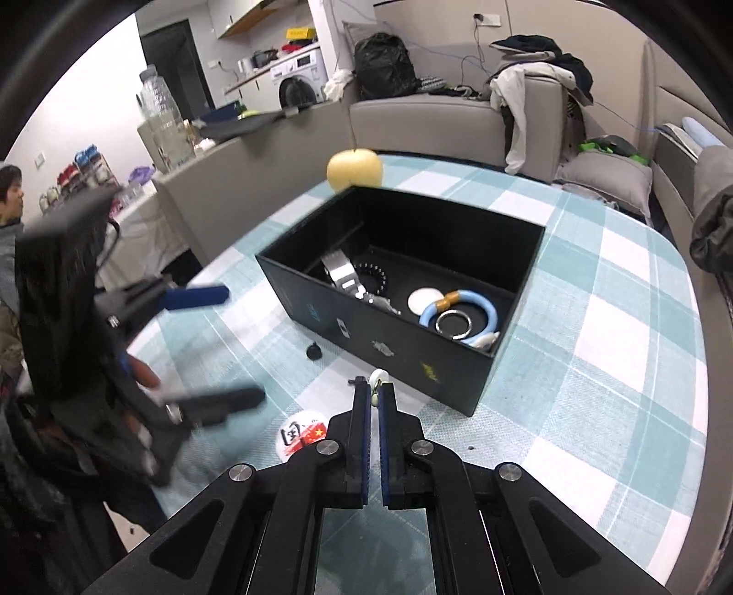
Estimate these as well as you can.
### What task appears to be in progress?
Picking up a small object, possibly to sort it.

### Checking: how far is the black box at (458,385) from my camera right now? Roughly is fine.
It's roughly 14 cm from the lens.

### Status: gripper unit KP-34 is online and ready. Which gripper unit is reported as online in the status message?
The status message reports that gripper unit KP-34 is online.

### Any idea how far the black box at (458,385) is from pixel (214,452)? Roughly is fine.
Estimated: 18 cm.

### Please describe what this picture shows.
A robotic gripper is positioned over a table with a checked cloth, in front of an open black box holding several small items, with a sofa and a washing machine in the background.

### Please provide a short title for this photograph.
Gripper Beside a Box of Accessories

